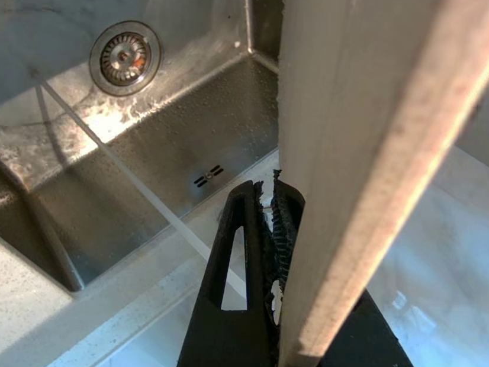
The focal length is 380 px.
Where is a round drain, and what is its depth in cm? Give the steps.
Position in the image: (125, 57)
Opposite edges: (124, 22), (124, 95)
Span in pixels = 95 - 22 = 73 px
Actual span ~ 10.7 cm
Depth = focal length * actual span / span in pixels = 380 * 10.7 / 73 = 55.7 cm
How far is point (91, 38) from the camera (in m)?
0.511
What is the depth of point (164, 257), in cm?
55.8
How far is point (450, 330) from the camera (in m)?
0.532
